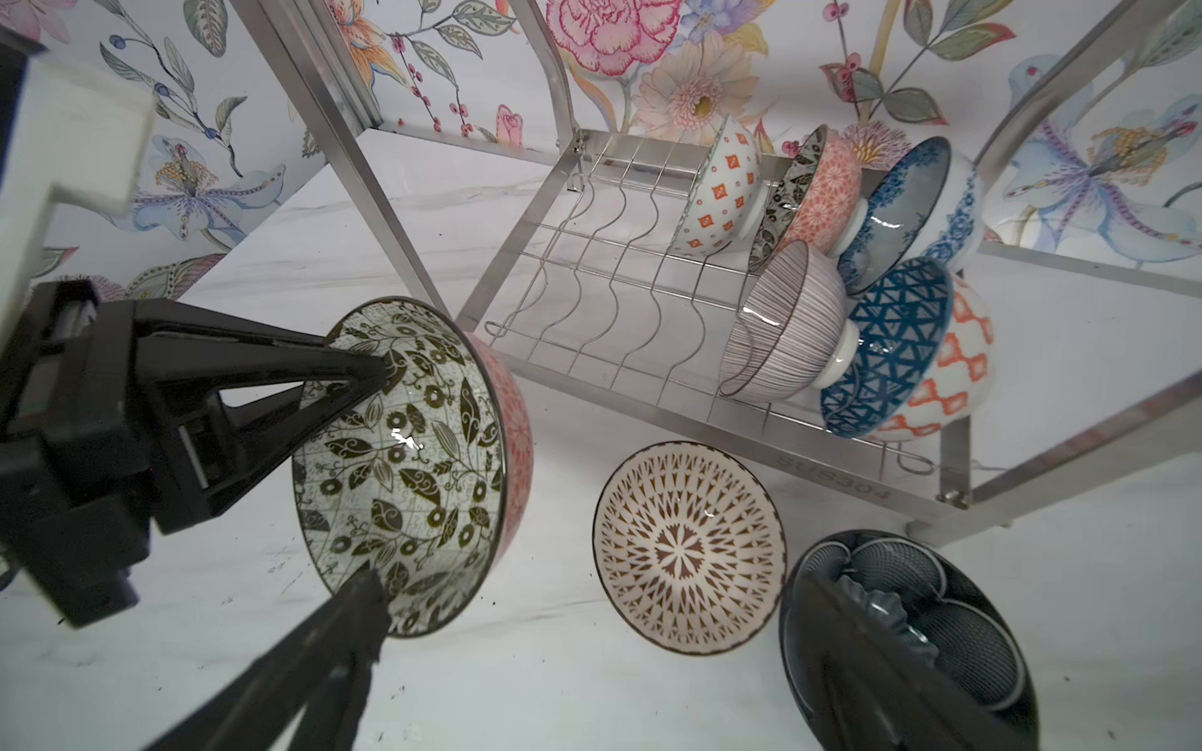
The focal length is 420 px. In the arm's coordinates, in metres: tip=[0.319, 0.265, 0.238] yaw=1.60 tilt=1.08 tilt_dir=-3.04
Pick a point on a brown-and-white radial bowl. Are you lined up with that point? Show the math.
Brown-and-white radial bowl: at (688, 545)
Spot straight below the gripper: (625, 640)
Error right in the image ~ 0.048 m
Error up in the image ~ 0.052 m
Image right, in the arm's axes = (cos(yaw), sin(yaw)) = (cos(1.60), sin(1.60)) = (-0.029, 1.000)
Image up, in the arm's axes = (-sin(yaw), cos(yaw)) = (-1.000, -0.029)
Move = error right * image right + error up * image up = 0.048 * (-0.029, 1.000) + 0.052 * (-1.000, -0.029) = (-0.053, 0.046) m
Target = tip + move = (0.319, 0.265) + (-0.053, 0.046) = (0.266, 0.311) m
Distance to move = sqrt((-0.053)**2 + 0.046**2) = 0.070 m
Lined up (within 0.02 m)? 0.070 >= 0.02, so no
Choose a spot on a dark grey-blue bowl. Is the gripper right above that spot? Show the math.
Dark grey-blue bowl: at (924, 605)
Spot straight below the gripper: (625, 640)
Error right in the image ~ 0.174 m
Error up in the image ~ 0.013 m
Image right, in the arm's axes = (cos(yaw), sin(yaw)) = (cos(1.60), sin(1.60)) = (-0.029, 1.000)
Image up, in the arm's axes = (-sin(yaw), cos(yaw)) = (-1.000, -0.029)
Move = error right * image right + error up * image up = 0.174 * (-0.029, 1.000) + 0.013 * (-1.000, -0.029) = (-0.018, 0.174) m
Target = tip + move = (0.319, 0.265) + (-0.018, 0.174) = (0.301, 0.439) m
Distance to move = sqrt((-0.018)**2 + 0.174**2) = 0.175 m
Lined up (within 0.02 m)? 0.175 >= 0.02, so no
